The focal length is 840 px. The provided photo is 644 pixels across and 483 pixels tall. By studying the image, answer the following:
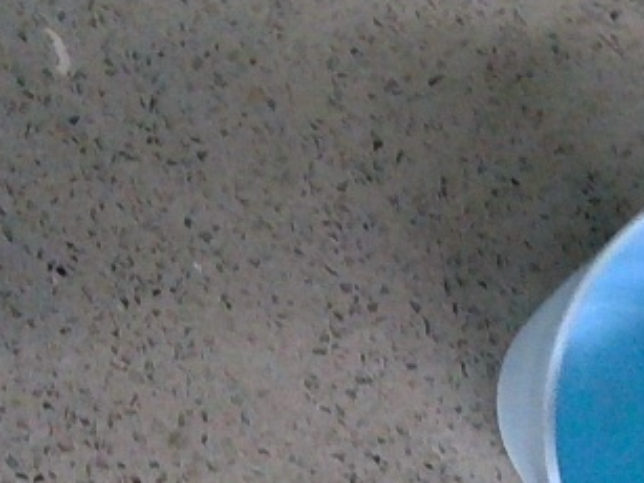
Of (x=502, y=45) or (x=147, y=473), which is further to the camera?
(x=502, y=45)

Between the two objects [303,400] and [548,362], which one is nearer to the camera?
[548,362]

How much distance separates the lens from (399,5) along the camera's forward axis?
8.46 inches

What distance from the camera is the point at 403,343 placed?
0.649 ft

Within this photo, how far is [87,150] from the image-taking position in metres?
0.206

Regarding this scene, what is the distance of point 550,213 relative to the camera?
0.205 metres

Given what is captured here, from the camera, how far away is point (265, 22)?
213mm

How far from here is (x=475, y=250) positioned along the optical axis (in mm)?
203

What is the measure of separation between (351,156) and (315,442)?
69 mm

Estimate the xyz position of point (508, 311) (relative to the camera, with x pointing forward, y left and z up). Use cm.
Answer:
(19.9, -4.5, -1.7)

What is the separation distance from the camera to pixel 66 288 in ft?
0.656

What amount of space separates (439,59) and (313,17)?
3.2 cm

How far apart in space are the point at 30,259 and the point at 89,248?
0.043ft

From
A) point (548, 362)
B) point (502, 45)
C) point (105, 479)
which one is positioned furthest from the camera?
point (502, 45)

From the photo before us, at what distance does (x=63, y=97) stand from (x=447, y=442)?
12.0 centimetres

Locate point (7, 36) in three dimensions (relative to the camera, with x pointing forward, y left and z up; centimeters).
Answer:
(21.1, 7.2, 4.6)

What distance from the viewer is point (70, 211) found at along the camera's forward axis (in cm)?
20.3

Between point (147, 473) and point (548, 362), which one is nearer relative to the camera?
point (548, 362)

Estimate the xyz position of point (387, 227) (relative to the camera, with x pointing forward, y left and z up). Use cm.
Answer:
(20.3, -1.6, 0.3)

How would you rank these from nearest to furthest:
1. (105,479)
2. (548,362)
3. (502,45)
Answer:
(548,362), (105,479), (502,45)

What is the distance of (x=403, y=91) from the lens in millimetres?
211

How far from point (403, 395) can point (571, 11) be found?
0.106 metres

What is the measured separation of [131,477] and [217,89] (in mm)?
93
